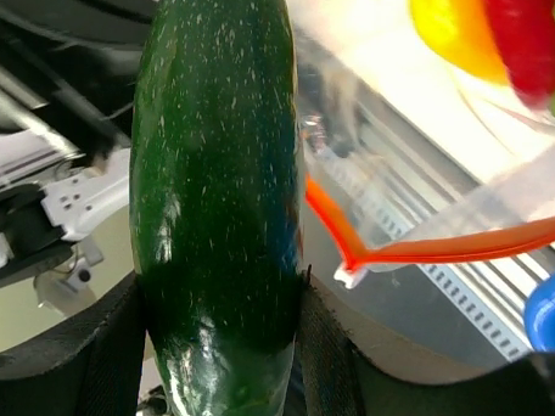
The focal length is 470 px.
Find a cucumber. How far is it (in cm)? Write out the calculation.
Location: (218, 198)
Opposite edges: (130, 207), (298, 210)
Span in pixels = sqrt((298 - 130)**2 + (210 - 207)**2) = 168 px
True span ~ 4.2 cm
Depth = focal length * true span / span in pixels = 470 * 4.2 / 168 = 11.8 cm
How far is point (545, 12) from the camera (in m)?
0.22
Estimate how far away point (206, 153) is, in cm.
10.6
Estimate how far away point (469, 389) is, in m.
0.04
